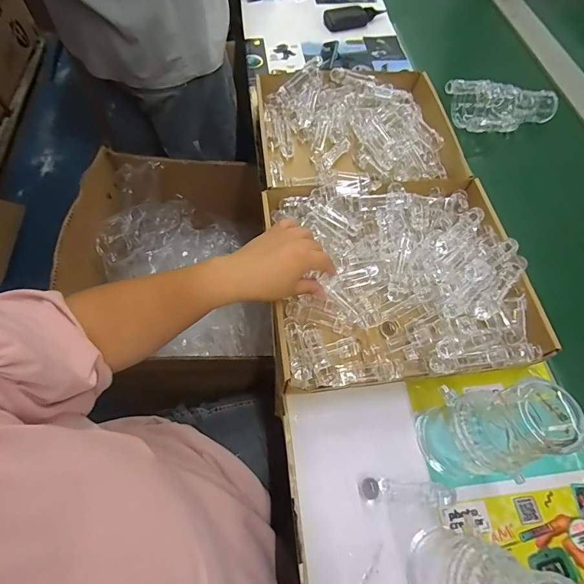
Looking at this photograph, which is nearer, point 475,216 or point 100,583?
point 100,583

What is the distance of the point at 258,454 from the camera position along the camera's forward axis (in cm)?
51.5

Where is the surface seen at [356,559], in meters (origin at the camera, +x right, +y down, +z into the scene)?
(0.064, 0.263, 0.364)

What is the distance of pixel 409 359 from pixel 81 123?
1.889m

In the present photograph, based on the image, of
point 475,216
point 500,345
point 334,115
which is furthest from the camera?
point 334,115

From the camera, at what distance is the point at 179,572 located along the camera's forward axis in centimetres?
27.1

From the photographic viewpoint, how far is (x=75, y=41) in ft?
2.353

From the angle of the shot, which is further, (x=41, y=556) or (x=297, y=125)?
(x=297, y=125)

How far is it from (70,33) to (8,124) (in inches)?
48.38

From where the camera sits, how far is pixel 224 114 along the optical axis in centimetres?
88.6

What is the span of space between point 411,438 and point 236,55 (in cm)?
106.1

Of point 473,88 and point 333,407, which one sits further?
point 473,88

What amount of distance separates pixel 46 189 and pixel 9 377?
1748 mm

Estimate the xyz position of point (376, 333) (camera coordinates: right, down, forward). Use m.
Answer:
(0.108, 0.053, 0.468)

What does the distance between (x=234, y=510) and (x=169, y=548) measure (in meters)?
0.176

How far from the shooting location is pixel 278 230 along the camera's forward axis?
0.422m

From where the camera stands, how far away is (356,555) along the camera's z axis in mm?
366

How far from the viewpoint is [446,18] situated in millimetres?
1145

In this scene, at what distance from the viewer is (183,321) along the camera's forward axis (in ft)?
1.306

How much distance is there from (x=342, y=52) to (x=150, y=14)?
379 mm

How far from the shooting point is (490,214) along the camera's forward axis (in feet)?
1.770

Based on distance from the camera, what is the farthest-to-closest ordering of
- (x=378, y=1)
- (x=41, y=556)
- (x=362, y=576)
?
(x=378, y=1)
(x=362, y=576)
(x=41, y=556)

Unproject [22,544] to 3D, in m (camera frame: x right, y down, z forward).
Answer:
(-0.144, 0.135, 0.198)
